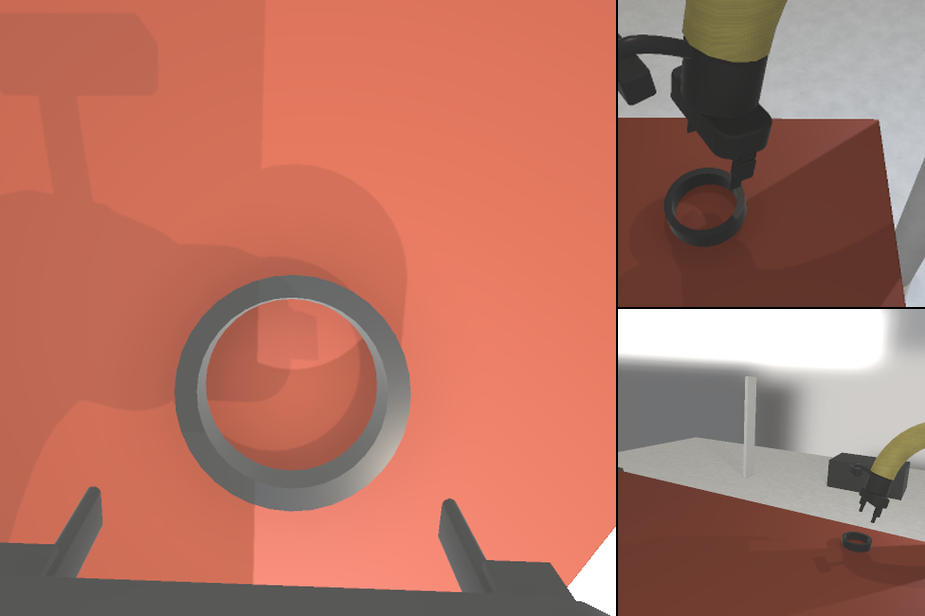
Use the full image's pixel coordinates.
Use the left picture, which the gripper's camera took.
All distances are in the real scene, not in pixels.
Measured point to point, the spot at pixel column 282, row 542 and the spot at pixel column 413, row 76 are 8.4 inches apart.
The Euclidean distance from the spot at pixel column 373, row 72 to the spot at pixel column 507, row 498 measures 7.7 inches.
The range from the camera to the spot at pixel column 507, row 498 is 9.3 inches.
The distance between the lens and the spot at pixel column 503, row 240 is 9.4 inches.
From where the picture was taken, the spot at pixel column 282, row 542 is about 9.2 inches away.
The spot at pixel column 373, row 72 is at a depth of 9.3 inches.
